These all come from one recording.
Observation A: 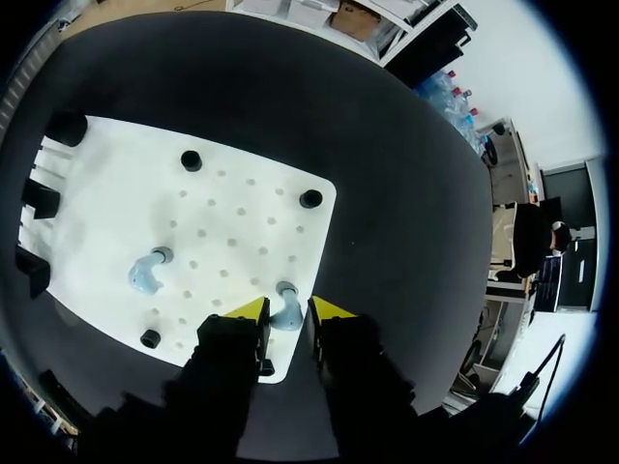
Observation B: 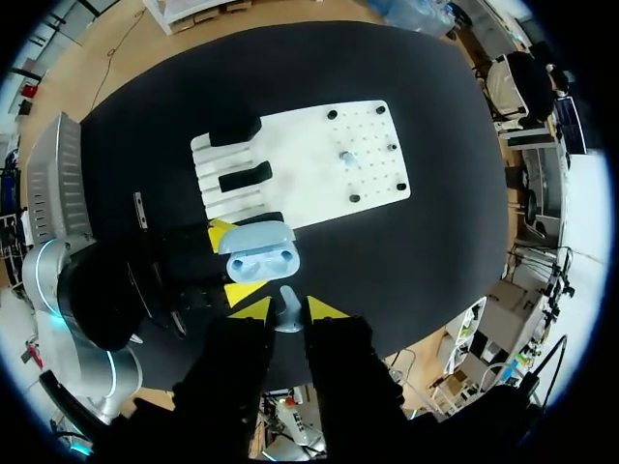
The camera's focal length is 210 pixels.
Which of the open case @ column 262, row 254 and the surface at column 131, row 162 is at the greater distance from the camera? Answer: The surface at column 131, row 162.
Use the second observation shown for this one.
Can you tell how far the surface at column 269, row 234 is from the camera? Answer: 13 cm.
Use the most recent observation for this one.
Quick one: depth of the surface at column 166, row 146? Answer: 24 cm.
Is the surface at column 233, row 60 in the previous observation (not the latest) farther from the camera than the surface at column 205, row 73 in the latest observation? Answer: No.
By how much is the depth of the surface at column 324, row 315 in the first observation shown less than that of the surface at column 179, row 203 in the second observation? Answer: 17 cm.
